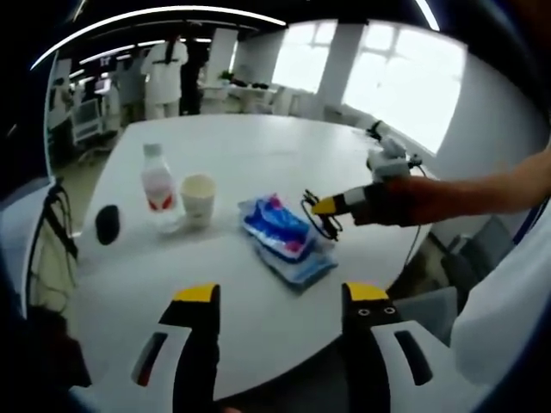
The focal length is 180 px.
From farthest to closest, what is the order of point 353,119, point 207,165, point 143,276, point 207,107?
point 207,107 → point 353,119 → point 207,165 → point 143,276

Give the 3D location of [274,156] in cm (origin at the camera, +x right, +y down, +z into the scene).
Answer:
(-2.7, -18.5, 65.7)

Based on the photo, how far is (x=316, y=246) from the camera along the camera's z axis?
0.361 metres

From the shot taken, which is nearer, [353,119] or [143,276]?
[143,276]

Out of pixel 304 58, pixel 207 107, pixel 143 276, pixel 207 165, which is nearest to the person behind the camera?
pixel 143 276

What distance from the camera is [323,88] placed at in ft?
9.344

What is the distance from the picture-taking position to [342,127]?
4.899ft

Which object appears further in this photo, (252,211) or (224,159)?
(224,159)

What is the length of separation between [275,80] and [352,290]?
16.304 ft

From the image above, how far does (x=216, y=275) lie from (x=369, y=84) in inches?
123.32

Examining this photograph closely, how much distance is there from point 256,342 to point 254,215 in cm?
23.2

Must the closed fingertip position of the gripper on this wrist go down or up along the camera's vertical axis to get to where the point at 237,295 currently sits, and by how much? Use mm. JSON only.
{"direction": "down", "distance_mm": 88}

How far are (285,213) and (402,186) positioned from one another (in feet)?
0.783

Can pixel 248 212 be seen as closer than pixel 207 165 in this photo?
Yes

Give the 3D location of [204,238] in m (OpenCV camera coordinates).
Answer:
(-0.145, 0.061, 0.319)

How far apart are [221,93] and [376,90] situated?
2650mm

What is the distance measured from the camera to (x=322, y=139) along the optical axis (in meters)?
0.985

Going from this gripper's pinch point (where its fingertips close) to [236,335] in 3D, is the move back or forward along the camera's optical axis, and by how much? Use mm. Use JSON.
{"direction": "forward", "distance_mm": 80}

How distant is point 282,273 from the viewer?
0.961ft

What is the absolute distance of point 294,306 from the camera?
25.9cm

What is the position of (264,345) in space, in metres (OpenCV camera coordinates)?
(-0.024, 0.195, 0.201)

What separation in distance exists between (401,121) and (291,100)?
1972 mm

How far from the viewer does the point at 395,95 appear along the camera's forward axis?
1887 mm

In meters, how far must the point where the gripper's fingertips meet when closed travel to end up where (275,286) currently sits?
0.177

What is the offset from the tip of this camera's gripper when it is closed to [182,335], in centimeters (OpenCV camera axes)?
(-3.9, 0.3, -7.1)

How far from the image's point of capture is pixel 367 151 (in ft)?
3.503

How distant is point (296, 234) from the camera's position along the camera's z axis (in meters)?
0.338
